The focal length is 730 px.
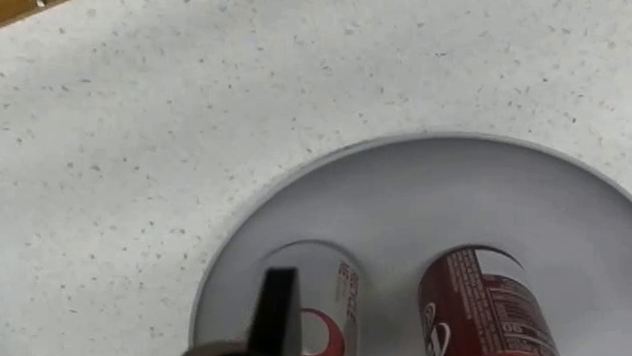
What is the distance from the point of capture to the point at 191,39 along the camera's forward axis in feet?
1.092

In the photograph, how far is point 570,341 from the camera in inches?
15.12

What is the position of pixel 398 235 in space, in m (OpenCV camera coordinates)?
(0.042, 0.029, 0.365)

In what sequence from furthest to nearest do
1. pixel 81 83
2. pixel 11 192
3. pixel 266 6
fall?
1. pixel 11 192
2. pixel 81 83
3. pixel 266 6

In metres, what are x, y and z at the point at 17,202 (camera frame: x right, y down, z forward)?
(-0.148, 0.012, 0.374)

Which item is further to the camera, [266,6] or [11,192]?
[11,192]

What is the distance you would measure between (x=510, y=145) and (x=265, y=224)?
123 millimetres

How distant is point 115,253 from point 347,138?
136mm

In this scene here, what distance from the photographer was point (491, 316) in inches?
12.01

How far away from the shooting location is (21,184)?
369mm

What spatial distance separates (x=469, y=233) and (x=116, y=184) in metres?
0.176

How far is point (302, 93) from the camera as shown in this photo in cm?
34.0

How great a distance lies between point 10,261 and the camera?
0.389 meters

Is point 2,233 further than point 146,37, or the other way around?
point 2,233

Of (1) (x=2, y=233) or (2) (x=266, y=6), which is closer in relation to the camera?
(2) (x=266, y=6)

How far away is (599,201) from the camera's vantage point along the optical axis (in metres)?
0.344

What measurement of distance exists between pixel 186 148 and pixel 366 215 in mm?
93

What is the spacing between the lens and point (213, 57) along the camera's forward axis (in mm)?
335

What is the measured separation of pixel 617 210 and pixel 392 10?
0.145 m

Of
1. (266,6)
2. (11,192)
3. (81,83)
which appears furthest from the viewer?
(11,192)

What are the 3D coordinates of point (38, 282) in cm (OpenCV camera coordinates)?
(-14.6, 5.5, 39.4)

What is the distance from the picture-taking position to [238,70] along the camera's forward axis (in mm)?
337

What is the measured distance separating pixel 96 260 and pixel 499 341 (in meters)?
0.213
